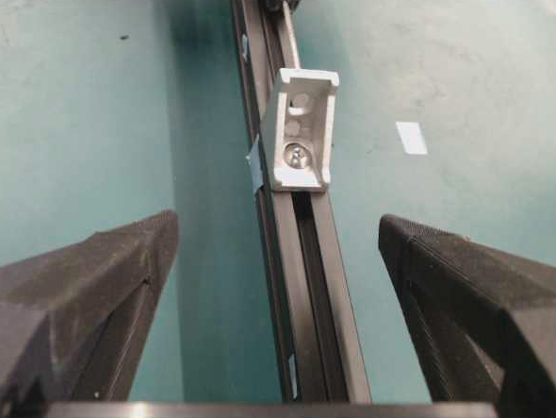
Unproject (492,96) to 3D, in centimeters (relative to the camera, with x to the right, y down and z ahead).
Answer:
(10.4, -5.5, 29.3)

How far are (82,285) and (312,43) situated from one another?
0.698ft

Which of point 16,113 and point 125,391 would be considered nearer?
point 125,391

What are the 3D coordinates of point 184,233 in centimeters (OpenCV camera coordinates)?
(-3.4, 0.9, 21.6)

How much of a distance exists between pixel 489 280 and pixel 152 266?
0.076 meters

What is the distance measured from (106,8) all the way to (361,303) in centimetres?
17.2

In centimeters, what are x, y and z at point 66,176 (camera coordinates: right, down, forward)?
(-7.7, -1.2, 21.7)

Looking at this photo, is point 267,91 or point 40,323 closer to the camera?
point 40,323

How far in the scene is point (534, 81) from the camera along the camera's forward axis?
1.006 feet

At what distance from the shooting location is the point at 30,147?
0.220m

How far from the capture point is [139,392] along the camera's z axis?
0.183 meters

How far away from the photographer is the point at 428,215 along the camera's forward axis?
0.245 meters

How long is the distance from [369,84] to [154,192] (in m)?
0.118

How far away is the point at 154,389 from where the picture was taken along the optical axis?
7.27 inches

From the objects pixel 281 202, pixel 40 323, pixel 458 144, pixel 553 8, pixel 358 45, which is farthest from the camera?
pixel 553 8

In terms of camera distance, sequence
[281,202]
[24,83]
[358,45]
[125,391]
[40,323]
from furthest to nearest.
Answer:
[358,45] → [24,83] → [281,202] → [125,391] → [40,323]

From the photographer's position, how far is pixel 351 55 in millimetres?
288

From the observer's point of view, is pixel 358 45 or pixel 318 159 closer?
pixel 318 159

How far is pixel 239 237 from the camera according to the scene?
8.67 inches

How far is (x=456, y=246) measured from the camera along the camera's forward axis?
129 mm

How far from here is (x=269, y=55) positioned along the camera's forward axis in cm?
22.3

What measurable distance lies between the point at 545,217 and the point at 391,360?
103mm

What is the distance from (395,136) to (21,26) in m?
0.168
